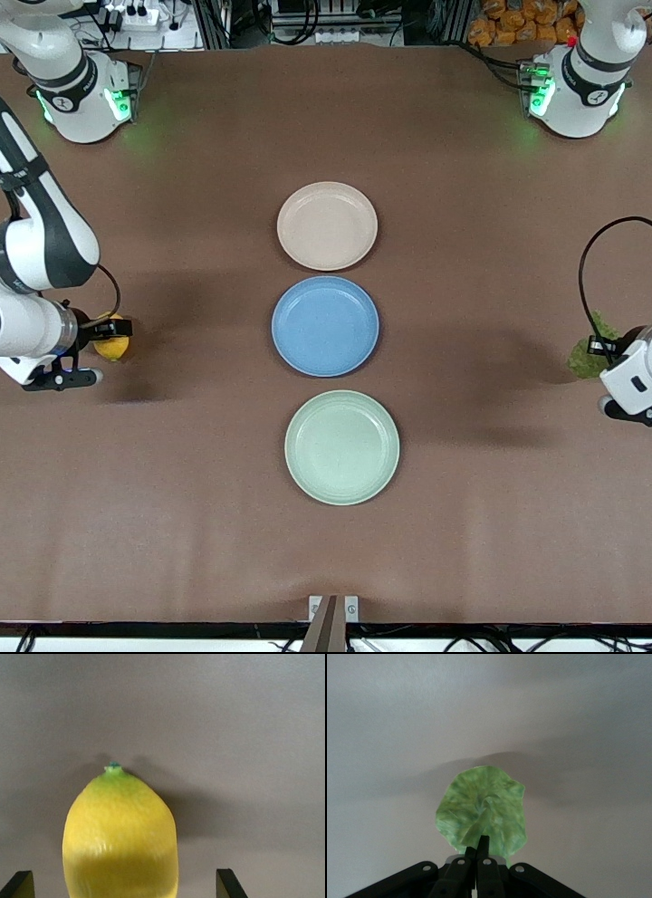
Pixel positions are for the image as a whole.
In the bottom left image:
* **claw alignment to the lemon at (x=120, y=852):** 0 centimetres left and 2 centimetres up
